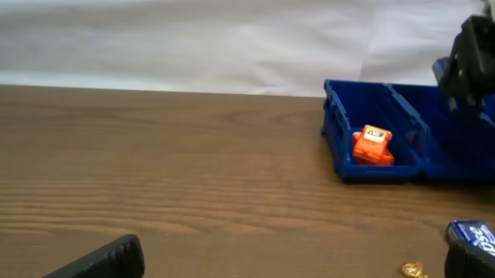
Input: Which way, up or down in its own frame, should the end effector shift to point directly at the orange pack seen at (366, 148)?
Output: Down
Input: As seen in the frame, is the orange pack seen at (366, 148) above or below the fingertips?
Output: Above
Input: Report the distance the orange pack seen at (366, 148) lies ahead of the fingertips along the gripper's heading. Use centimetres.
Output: 28.7 cm
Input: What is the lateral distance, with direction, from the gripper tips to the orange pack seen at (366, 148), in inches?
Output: Right: 3.2 in
